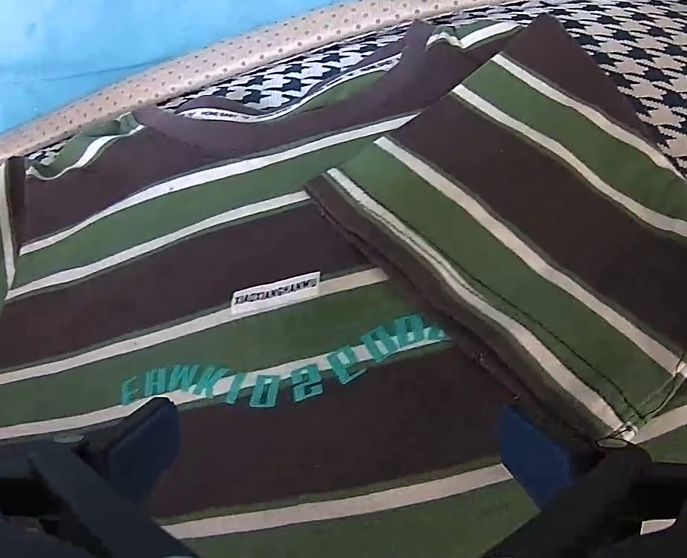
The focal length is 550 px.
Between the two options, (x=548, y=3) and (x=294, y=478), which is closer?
(x=294, y=478)

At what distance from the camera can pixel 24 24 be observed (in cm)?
34.0

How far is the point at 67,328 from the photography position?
245 millimetres

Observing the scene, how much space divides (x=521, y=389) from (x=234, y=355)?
0.108 metres

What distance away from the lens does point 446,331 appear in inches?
7.51

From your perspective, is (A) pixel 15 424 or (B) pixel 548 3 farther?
(B) pixel 548 3

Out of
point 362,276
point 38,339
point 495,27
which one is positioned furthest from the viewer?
point 495,27

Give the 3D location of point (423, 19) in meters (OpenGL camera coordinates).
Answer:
(0.052, 0.167, -0.328)

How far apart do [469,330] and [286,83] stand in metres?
0.206

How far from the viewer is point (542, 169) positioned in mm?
216

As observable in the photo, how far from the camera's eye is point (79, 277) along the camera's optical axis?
26.0cm

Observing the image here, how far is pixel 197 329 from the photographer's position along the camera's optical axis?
224 mm

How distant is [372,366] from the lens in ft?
0.635

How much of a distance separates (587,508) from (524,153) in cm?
18.2

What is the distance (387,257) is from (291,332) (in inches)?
1.84

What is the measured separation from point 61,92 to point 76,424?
28.4 centimetres

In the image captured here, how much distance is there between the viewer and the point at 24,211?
296 mm

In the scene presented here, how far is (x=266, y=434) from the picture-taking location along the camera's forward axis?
0.190m

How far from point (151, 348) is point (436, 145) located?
15.3 cm

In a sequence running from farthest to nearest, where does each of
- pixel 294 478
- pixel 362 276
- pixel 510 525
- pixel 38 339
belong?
1. pixel 38 339
2. pixel 362 276
3. pixel 294 478
4. pixel 510 525

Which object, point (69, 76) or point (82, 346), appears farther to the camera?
point (69, 76)

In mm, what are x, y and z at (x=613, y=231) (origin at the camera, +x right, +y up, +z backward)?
(101, 18, -190)

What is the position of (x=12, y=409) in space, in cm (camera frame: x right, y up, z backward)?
(-15.7, -6.2, -22.4)
